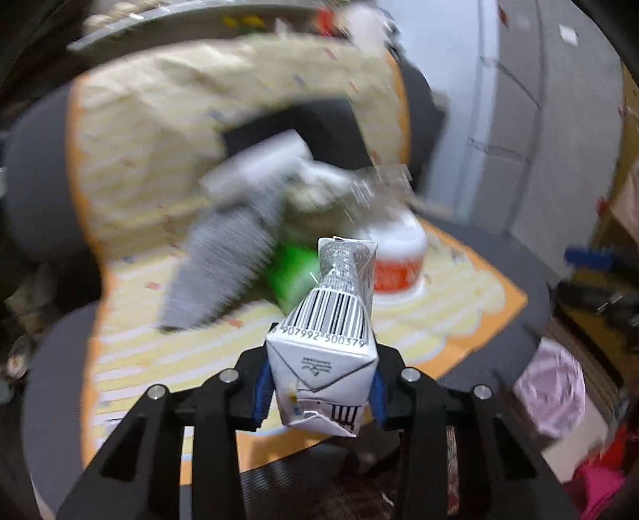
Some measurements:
1. Depth of the grey cloth near (215, 272) from the viewer? No need to be exact.
roughly 9 inches
2. I'm trying to figure out if pixel (348, 476) or the white milk carton near (323, 360) is closer to the camera. Which?
the white milk carton near (323, 360)
3. Estimate depth: pixel (197, 322). No need to be exact.
roughly 10 inches
4. Which is further off, pixel (247, 419) or pixel (308, 122)?
pixel (308, 122)
5. In this picture, how far from the camera is pixel (481, 123)? No need to be exact.
roughly 19 inches
6. How far does pixel (473, 148) lie from the point of view of this shot? No need to be exact.
roughly 21 inches
7. what's the real distance the white milk carton near (323, 360) to pixel (197, 322)
No need to be exact.
roughly 8 inches
